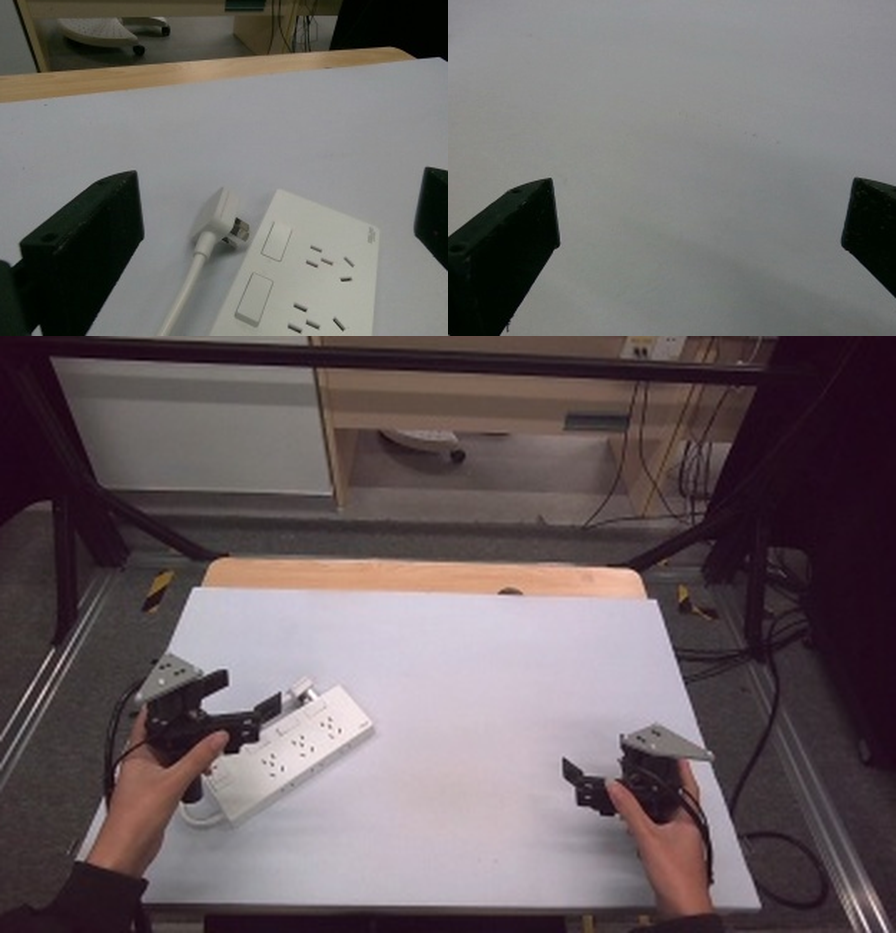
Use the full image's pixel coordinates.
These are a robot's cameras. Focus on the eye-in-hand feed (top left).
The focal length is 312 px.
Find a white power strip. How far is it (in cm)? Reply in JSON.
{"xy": [304, 279], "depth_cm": 19.3}
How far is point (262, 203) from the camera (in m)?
0.267
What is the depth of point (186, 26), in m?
2.124
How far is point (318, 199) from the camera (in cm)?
28.1
